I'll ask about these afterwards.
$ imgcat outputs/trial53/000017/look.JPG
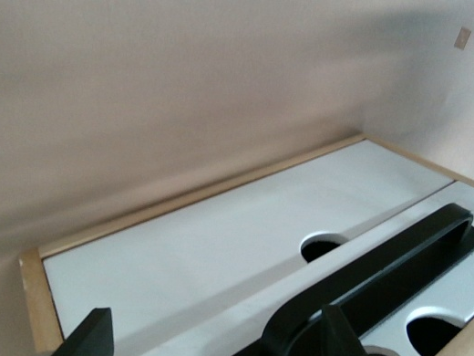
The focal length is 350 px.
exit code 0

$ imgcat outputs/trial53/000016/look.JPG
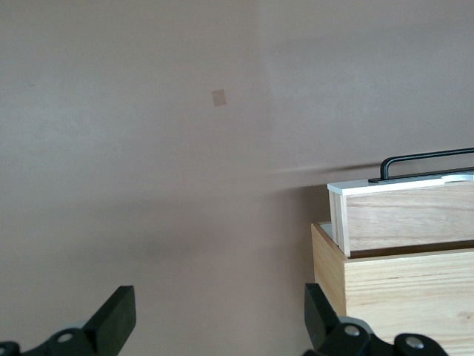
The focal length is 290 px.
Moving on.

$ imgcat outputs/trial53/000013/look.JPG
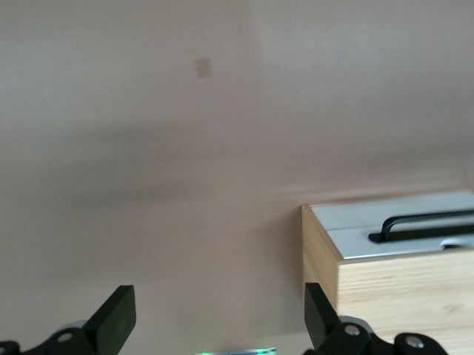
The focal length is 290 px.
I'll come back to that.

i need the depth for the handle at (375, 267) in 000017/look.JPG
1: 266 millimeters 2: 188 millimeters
2: 188 millimeters

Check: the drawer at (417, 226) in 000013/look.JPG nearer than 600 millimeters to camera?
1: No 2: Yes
2: Yes

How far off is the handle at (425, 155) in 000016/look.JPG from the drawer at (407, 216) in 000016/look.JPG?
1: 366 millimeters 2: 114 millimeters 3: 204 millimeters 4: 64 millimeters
3: 204 millimeters

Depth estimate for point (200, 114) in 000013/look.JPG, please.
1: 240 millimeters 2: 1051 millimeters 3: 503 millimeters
3: 503 millimeters

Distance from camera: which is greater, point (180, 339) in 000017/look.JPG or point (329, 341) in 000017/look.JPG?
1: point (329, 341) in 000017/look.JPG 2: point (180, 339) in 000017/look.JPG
2: point (180, 339) in 000017/look.JPG

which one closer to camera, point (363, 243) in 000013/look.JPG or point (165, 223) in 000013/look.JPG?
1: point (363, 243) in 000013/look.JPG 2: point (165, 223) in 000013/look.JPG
1: point (363, 243) in 000013/look.JPG

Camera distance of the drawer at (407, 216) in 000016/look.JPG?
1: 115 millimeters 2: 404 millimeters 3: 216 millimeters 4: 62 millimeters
2: 404 millimeters

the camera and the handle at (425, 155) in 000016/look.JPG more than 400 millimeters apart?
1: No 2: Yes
2: Yes

